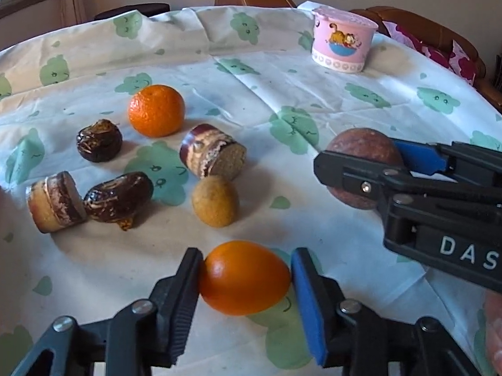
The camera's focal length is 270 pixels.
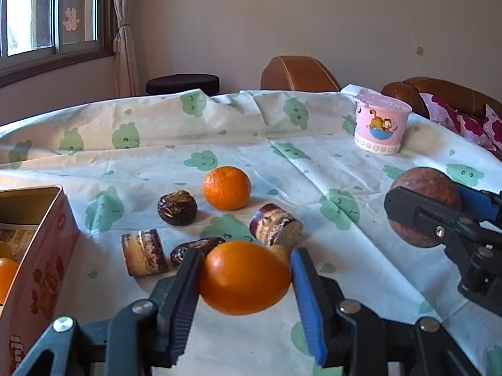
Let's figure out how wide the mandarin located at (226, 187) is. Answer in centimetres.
4.7
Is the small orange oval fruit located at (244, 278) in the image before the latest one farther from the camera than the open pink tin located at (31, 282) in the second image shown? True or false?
False
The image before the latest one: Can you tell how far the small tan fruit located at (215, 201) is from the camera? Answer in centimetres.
14.0
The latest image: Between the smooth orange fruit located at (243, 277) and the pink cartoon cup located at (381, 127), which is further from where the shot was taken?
pink cartoon cup
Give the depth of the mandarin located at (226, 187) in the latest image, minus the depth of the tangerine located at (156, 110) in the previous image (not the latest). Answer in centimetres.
5.9
